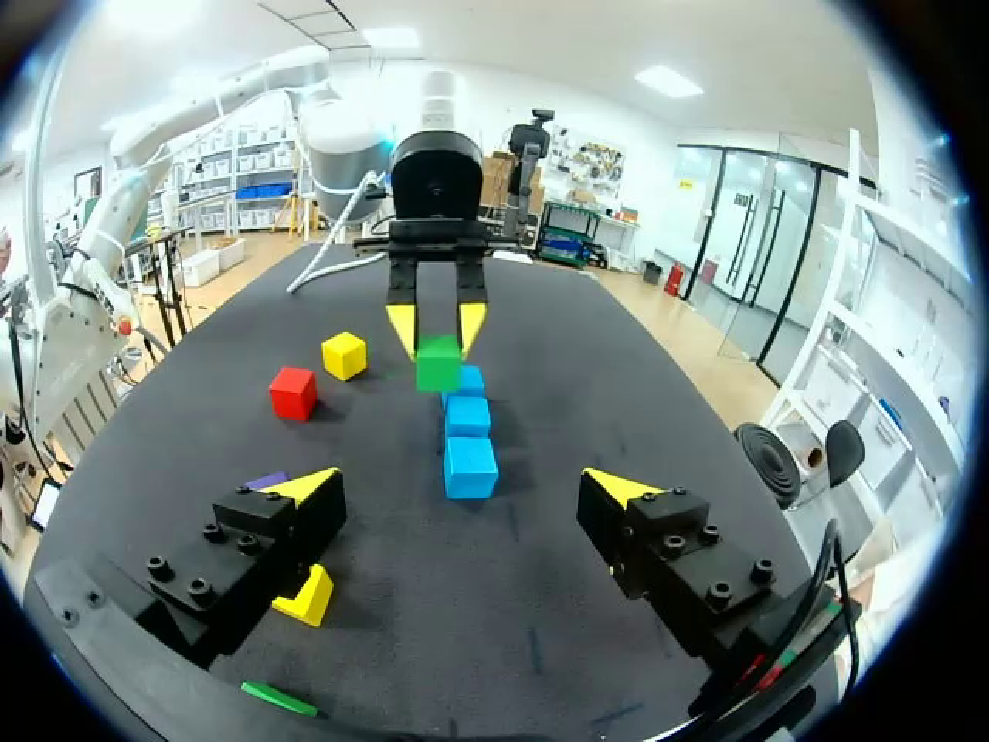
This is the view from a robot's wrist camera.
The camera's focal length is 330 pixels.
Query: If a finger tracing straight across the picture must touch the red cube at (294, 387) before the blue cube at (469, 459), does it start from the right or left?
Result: left
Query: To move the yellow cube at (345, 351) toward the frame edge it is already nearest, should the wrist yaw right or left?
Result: right
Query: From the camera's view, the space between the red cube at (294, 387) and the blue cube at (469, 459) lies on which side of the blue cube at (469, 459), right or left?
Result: left
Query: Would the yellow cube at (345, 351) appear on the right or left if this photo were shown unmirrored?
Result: left
